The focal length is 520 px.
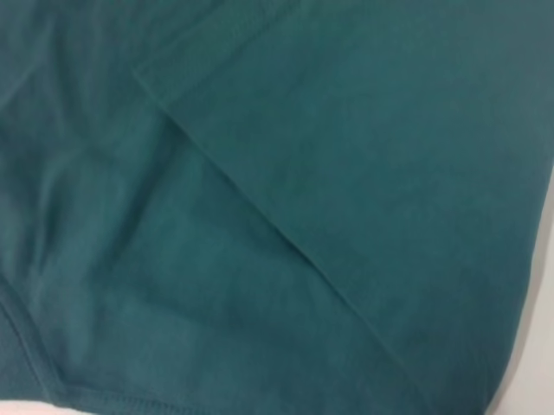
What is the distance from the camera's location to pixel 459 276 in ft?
0.64

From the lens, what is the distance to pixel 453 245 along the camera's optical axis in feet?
0.65

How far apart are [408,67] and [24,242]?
17.1cm

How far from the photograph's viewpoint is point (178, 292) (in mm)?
207

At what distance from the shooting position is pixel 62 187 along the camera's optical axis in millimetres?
219

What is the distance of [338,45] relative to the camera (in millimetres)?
219

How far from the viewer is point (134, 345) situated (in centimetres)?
20.4

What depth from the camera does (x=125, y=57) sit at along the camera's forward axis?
229mm

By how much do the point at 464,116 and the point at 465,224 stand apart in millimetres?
43

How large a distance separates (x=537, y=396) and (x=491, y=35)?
0.454 feet

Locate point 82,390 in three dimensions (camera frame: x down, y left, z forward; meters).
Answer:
(0.070, 0.077, 0.204)

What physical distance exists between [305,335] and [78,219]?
4.08 inches

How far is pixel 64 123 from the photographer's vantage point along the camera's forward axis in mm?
226

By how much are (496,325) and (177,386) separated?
4.72 inches

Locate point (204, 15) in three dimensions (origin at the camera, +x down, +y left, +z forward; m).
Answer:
(-0.083, 0.033, 0.227)

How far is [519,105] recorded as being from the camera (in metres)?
0.20

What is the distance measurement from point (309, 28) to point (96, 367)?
161 mm

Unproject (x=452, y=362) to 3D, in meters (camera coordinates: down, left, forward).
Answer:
(0.055, -0.061, 0.190)
